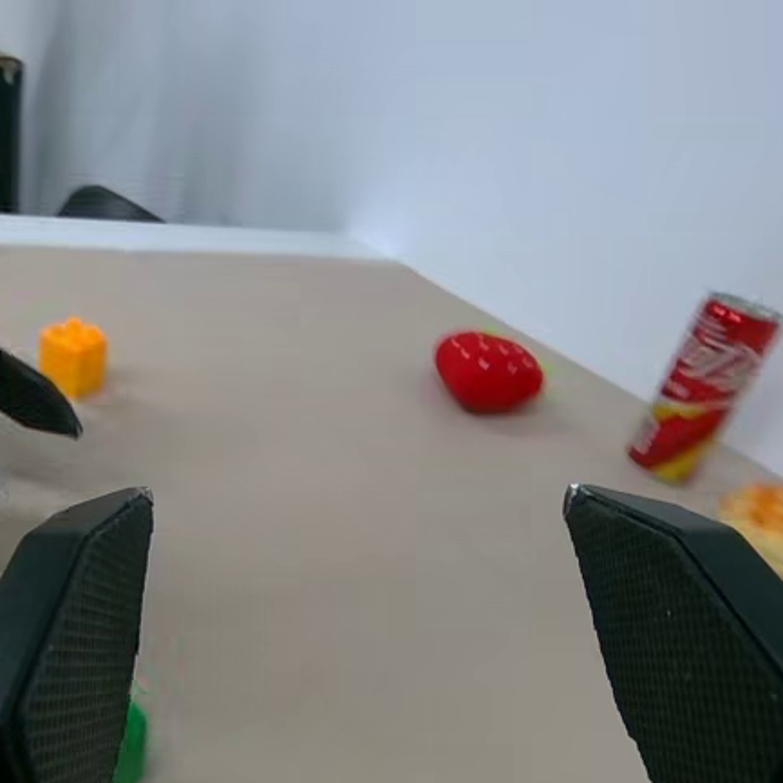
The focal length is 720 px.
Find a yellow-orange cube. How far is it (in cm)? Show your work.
Pixel: (71, 353)
Endpoints: (38, 358), (107, 358)
Size in the image = 107 - 38 = 69 px
Physical size ≈ 4.2 cm
Distance from the camera = focal length · physical size / size in the image = 720 · 4.2 / 69 = 43.8 cm
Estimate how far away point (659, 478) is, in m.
0.56
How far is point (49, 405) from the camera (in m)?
0.35
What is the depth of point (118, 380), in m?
0.49
